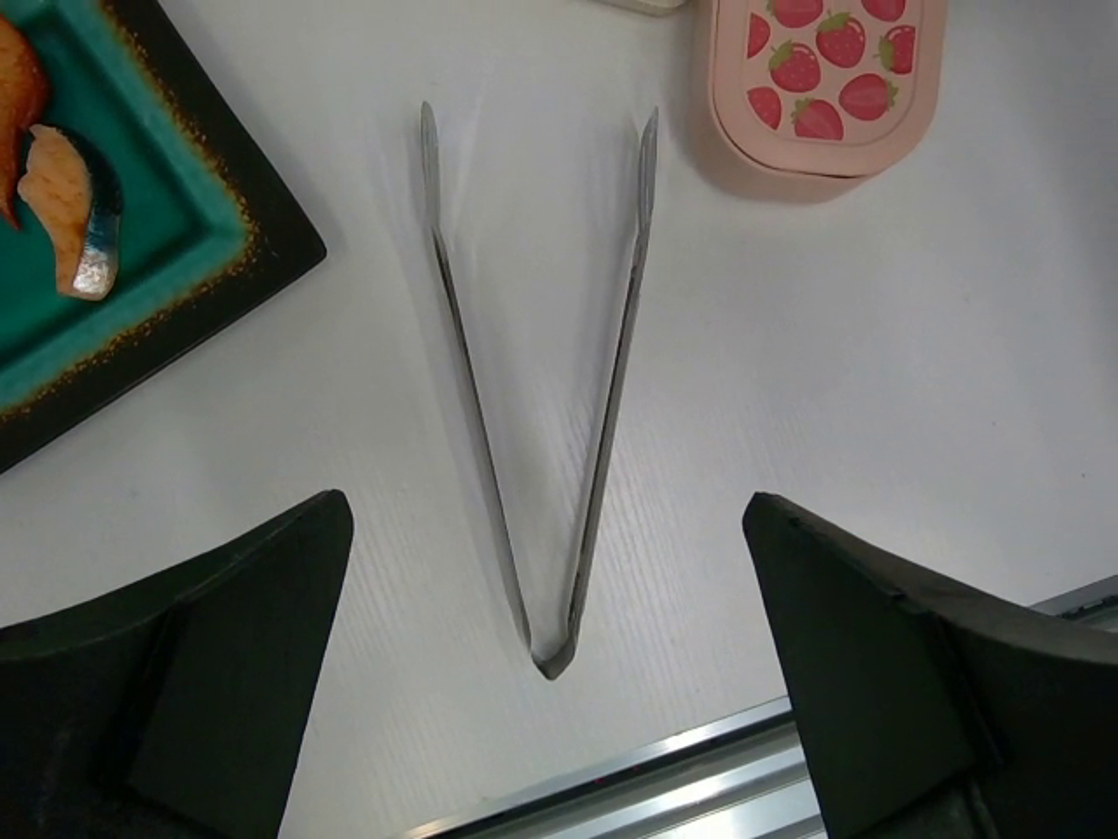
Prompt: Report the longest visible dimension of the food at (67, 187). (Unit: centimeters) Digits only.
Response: 7.6

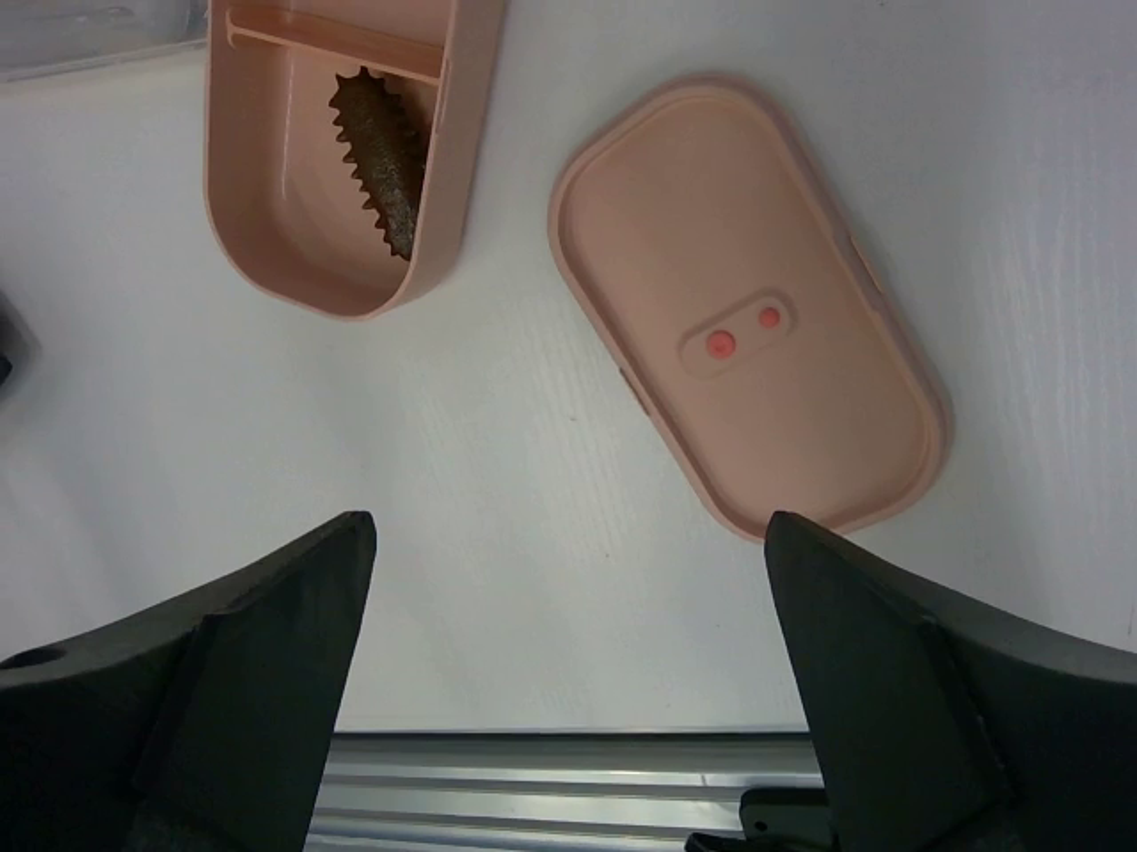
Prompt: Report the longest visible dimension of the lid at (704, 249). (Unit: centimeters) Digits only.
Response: 18.3

